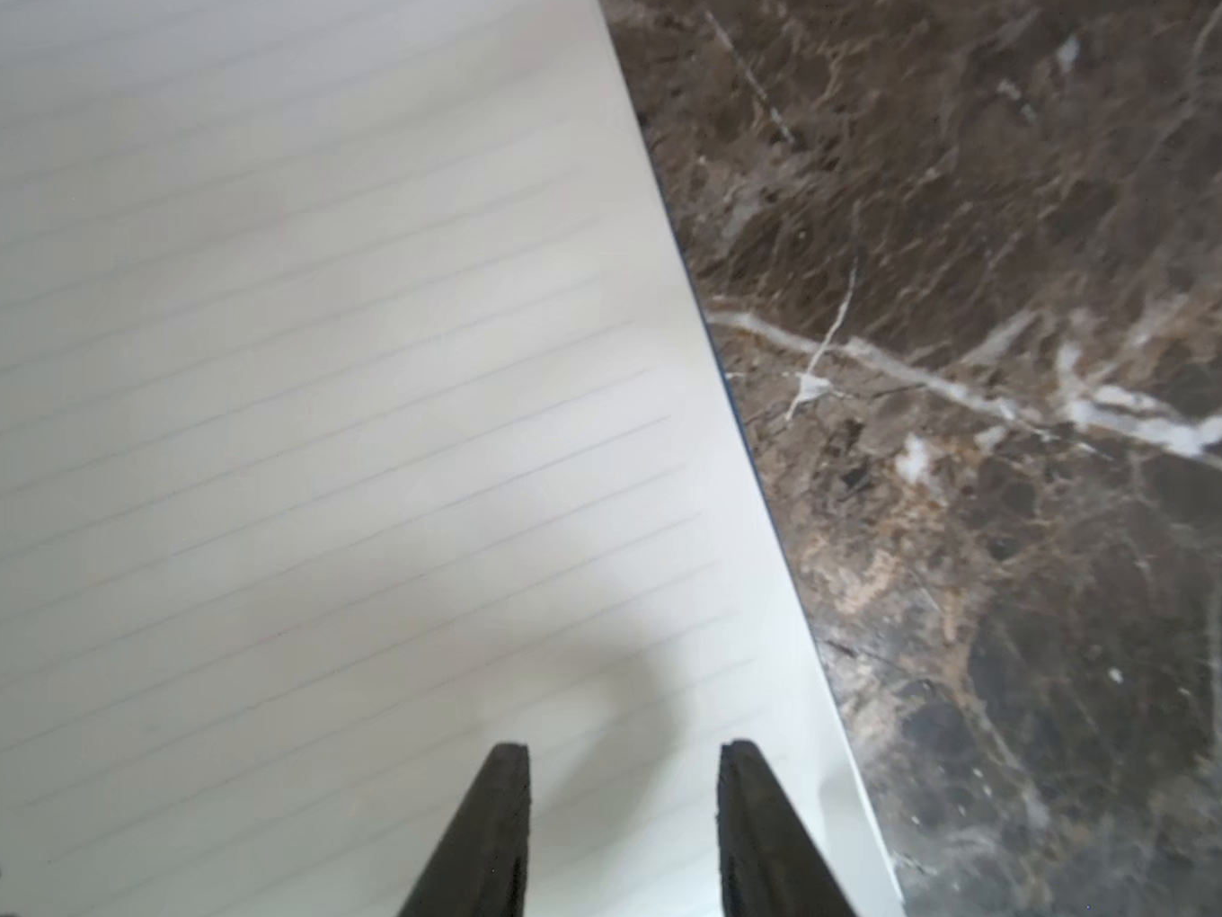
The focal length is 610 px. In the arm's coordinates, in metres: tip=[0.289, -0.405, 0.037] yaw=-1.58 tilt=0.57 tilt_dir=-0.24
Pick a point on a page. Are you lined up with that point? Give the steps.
Page: at (265, 475)
Where the gripper would land: (607, 727)
Error right in the image ~ -0.061 m
Error up in the image ~ 0.045 m
Image right, in the arm's axes = (cos(yaw), sin(yaw)) = (cos(-1.58), sin(-1.58)) = (-0.009, -1.000)
Image up, in the arm's axes = (-sin(yaw), cos(yaw)) = (1.000, -0.009)
Move = error right * image right + error up * image up = -0.061 * (-0.009, -1.000) + 0.045 * (1.000, -0.009) = (0.046, 0.061) m
Target = tip + move = (0.289, -0.405) + (0.046, 0.061) = (0.335, -0.344) m
Length of the move = sqrt(0.046**2 + 0.061**2) = 0.076 m
Lined up (within 0.02 m)? 0.076 >= 0.02, so no
